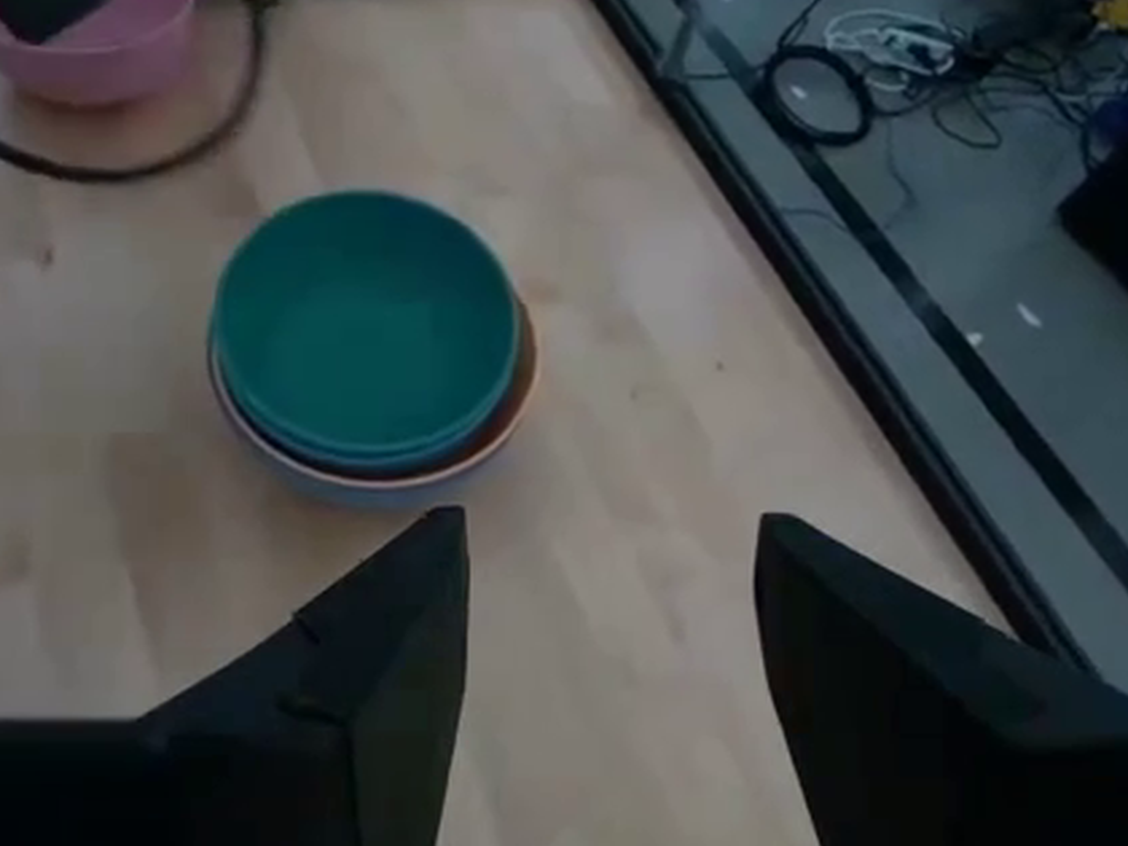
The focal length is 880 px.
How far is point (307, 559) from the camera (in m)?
0.463
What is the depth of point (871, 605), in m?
0.077
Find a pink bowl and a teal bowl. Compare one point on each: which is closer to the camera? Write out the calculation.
Pink bowl: at (111, 63), depth ≈ 53.8 cm
Teal bowl: at (366, 304), depth ≈ 48.2 cm
Compare the depths: 48.2 < 53.8
Answer: teal bowl
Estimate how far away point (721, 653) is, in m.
0.484
